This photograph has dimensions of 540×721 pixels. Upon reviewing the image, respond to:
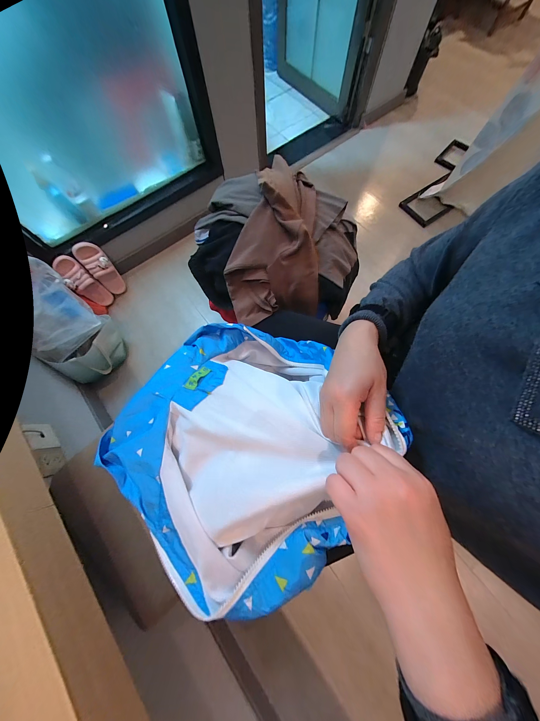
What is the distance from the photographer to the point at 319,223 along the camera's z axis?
0.583m

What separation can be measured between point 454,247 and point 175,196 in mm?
1106

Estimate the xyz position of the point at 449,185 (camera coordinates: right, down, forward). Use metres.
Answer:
(0.850, -0.828, 1.085)

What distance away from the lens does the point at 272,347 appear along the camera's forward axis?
43.5cm

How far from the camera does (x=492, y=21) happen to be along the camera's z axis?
1346 mm

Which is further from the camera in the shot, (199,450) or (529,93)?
(529,93)

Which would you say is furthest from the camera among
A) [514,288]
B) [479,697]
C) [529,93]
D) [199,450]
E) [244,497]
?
[529,93]

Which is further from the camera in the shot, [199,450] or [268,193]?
[268,193]

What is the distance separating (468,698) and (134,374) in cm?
110.9

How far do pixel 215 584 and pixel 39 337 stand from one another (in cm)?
95.7

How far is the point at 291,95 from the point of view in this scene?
126.4 cm

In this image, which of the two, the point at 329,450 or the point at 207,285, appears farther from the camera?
the point at 207,285

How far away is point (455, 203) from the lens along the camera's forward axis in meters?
1.074

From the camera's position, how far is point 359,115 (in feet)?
4.246

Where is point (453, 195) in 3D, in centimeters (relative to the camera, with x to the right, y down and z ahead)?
(85.3, -76.5, 106.2)

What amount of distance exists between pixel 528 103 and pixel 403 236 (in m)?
0.508

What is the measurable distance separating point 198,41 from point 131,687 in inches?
54.99

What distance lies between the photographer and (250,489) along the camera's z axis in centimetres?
26.4

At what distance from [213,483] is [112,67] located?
4.094 feet

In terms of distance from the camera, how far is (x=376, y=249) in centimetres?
121.8

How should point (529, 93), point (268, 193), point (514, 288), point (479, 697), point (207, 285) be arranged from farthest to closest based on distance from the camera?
point (529, 93) → point (207, 285) → point (268, 193) → point (514, 288) → point (479, 697)

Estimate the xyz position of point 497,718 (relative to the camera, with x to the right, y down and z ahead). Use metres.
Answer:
(0.112, 0.177, 0.113)

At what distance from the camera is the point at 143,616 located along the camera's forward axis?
47.5cm
